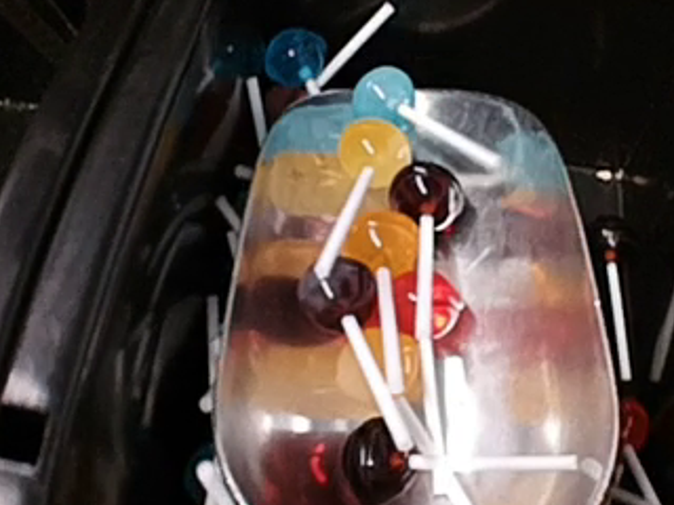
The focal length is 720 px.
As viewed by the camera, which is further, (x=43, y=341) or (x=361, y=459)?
(x=361, y=459)

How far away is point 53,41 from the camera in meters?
0.154

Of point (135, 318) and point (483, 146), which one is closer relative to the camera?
point (135, 318)

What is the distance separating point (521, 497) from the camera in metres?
0.102

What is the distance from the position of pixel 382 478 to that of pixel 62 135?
68 millimetres

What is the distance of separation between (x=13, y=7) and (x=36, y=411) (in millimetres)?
108

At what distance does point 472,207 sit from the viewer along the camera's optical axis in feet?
0.459

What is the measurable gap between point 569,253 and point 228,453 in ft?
0.236

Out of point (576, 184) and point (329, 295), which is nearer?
point (329, 295)

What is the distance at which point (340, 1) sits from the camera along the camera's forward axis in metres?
0.155

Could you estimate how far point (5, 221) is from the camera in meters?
0.086

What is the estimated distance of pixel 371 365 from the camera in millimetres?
113

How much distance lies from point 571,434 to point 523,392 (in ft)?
0.036

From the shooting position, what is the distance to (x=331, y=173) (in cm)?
14.0

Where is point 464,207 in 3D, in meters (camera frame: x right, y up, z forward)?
(0.025, 0.009, 0.139)

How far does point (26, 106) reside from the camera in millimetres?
201

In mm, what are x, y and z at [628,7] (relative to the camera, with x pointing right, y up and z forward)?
(65, 56, 146)

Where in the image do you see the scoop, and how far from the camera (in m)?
(411, 346), 0.120 m
